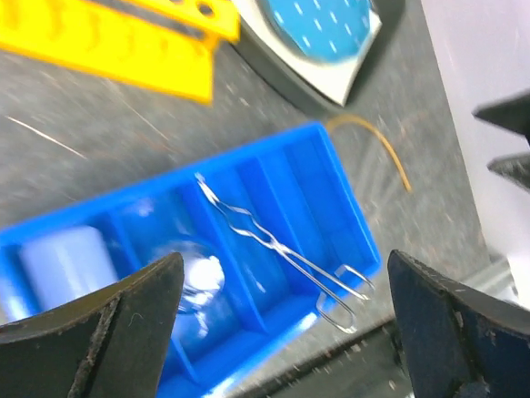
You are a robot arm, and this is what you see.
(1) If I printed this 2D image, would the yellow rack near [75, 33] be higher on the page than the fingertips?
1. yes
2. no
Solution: 1
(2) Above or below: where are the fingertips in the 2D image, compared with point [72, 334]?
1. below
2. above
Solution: 2
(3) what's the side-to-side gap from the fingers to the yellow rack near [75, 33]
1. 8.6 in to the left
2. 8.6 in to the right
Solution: 1
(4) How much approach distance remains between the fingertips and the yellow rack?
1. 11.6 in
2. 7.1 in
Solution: 1
